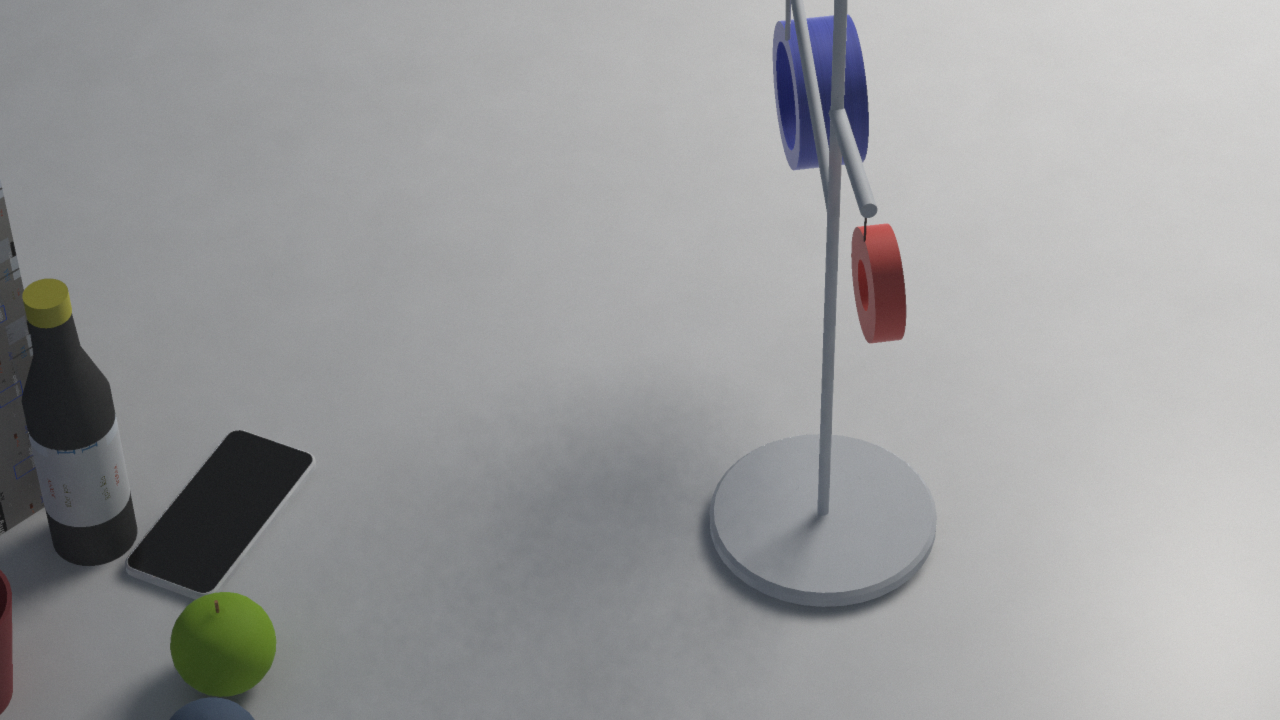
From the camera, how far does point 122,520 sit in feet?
6.95

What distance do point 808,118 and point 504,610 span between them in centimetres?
39.7

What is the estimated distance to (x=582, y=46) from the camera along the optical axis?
2549 mm

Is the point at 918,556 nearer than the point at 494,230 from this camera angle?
Yes

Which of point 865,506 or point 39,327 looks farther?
point 865,506

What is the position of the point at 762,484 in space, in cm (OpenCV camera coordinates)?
(8.7, 8.8, 215.6)

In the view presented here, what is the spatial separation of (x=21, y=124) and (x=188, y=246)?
0.713 ft

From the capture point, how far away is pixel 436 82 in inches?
99.11

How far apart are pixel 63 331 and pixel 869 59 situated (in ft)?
2.67

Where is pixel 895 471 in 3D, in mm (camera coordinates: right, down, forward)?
(182, 79, 2163)

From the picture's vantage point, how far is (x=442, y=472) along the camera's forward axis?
2.19 m

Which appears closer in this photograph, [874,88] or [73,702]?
[73,702]

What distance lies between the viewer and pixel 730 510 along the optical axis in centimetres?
213.8

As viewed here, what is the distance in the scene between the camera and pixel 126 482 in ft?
6.93

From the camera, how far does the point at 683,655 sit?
6.758ft

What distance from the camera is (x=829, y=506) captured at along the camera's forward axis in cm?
213.9

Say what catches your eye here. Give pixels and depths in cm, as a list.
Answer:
- bottle [74,436]: 204.2 cm
- phone [220,515]: 215.1 cm

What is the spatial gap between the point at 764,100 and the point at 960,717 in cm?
66.5
